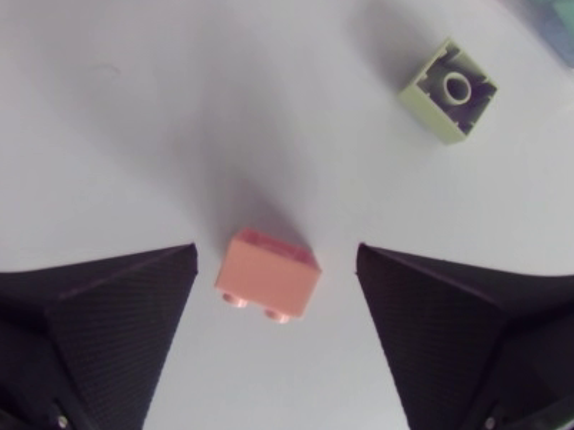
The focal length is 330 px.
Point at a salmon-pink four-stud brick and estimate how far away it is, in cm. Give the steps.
Pixel: (270, 269)
Edge pixels: (225, 260), (310, 292)
Size in the image = sqrt((310 - 225)^2 + (292 - 260)^2) = 91 px
Physical size ≈ 3.0 cm
Depth = focal length * physical size / size in the image = 330 * 3.0 / 91 = 10.9 cm
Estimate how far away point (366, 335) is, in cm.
12.9
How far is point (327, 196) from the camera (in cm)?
13.3
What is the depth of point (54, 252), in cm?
13.4
